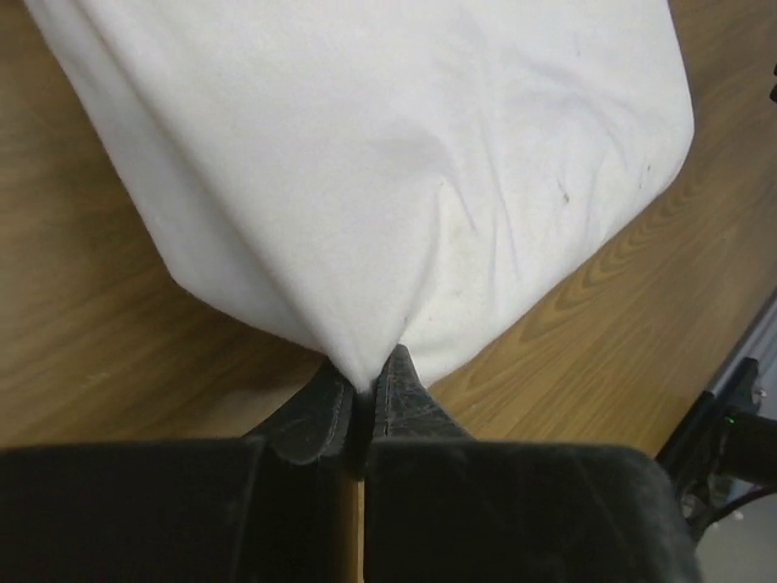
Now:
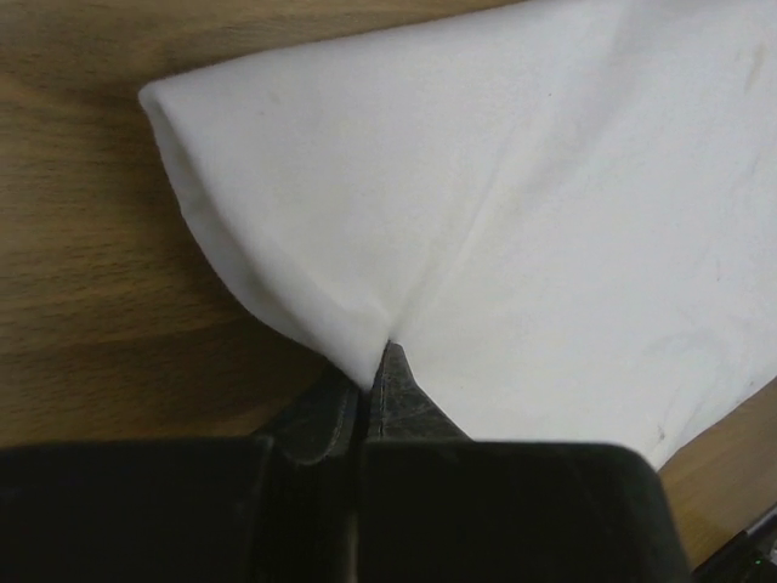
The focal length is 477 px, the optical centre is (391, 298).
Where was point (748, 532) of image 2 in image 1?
[714, 392]
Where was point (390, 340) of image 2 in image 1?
moved
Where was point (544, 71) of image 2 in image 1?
out of view
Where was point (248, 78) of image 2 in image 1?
out of view
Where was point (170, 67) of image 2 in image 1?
out of view
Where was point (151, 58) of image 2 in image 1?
out of view
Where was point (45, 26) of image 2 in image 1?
out of view
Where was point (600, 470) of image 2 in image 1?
on the gripper
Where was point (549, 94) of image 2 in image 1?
out of view
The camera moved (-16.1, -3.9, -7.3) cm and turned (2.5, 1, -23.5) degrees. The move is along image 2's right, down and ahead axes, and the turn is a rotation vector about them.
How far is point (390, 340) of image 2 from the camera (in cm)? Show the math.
In image 1: it moved, so can't triangulate
Estimated depth ≈ 14.6 cm
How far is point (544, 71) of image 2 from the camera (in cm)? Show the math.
In image 1: out of view, so can't triangulate
Estimated depth ≈ 15.3 cm
